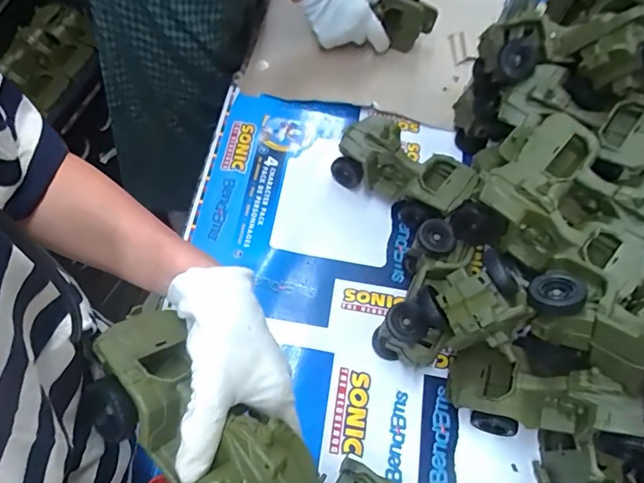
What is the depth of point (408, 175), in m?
0.559
